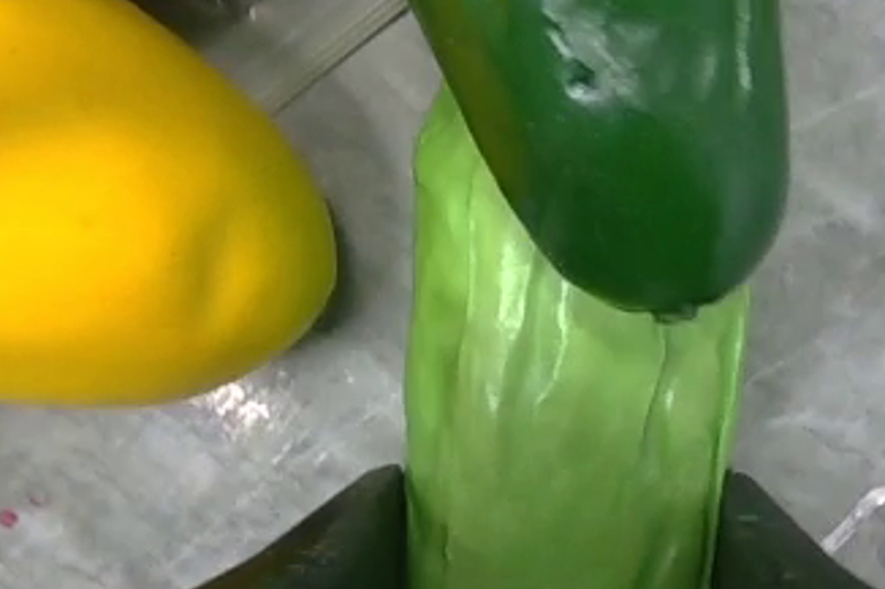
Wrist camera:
The lateral correction needed for the yellow fruit is to the left.
